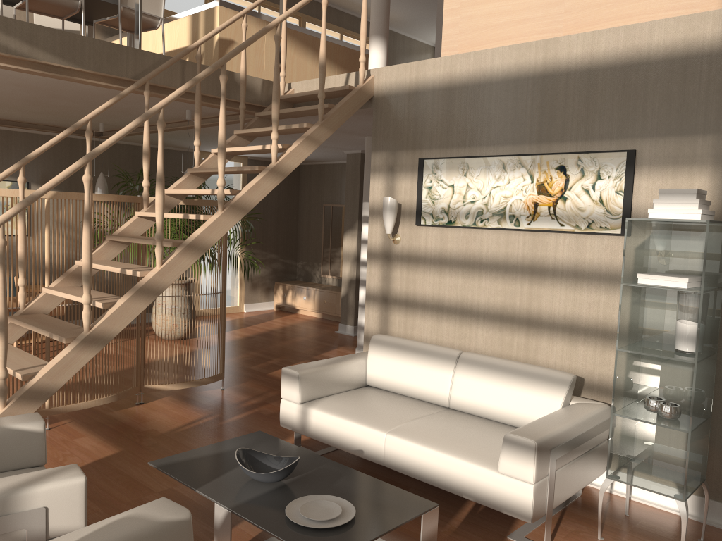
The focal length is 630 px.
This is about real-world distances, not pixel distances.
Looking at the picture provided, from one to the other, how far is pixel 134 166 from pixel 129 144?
29 centimetres

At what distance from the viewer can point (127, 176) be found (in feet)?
24.2

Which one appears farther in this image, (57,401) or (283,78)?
(283,78)

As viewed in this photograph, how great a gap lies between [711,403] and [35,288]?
22.1 feet

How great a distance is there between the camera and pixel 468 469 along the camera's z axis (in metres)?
3.06

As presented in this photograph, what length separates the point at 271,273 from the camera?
1012 centimetres

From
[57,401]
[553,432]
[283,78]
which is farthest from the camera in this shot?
[283,78]

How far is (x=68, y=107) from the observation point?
19.5 ft

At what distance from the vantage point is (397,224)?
473 centimetres

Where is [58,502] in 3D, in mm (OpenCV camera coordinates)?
(-1067, 819, 2204)

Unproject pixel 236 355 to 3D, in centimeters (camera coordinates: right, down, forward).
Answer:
(-135, 92, 679)

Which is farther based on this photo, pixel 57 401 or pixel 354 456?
pixel 57 401

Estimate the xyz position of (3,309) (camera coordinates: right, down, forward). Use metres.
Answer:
(-1.74, 0.19, 3.04)

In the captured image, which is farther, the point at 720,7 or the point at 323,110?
the point at 323,110

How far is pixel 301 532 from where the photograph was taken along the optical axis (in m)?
2.47

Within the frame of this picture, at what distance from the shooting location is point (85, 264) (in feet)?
10.9

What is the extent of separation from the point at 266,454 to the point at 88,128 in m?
2.57

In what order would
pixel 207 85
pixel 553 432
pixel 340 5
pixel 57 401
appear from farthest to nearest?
pixel 340 5, pixel 207 85, pixel 57 401, pixel 553 432

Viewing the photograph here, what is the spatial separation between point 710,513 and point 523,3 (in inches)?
130

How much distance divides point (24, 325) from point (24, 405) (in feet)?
2.43

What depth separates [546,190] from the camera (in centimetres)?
390

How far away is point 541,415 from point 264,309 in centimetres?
704

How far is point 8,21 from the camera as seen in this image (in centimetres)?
389
